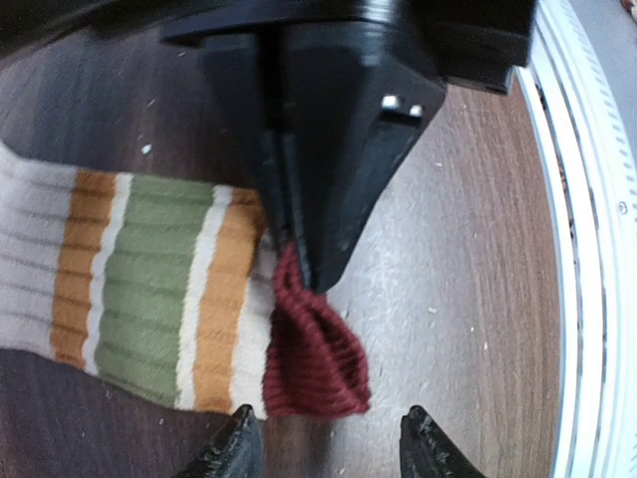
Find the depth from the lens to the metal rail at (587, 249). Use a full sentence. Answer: In camera coordinates, the metal rail at (587, 249) has a depth of 16.0 centimetres.
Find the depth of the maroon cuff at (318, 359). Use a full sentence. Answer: In camera coordinates, the maroon cuff at (318, 359) has a depth of 9.1 centimetres.
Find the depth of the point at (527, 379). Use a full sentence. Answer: In camera coordinates, the point at (527, 379) has a depth of 13.9 centimetres.
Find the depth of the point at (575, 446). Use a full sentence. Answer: In camera coordinates, the point at (575, 446) has a depth of 14.1 centimetres.
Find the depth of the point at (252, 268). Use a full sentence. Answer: In camera coordinates, the point at (252, 268) has a depth of 11.5 centimetres.
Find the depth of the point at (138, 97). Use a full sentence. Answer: In camera coordinates, the point at (138, 97) has a depth of 11.8 centimetres.
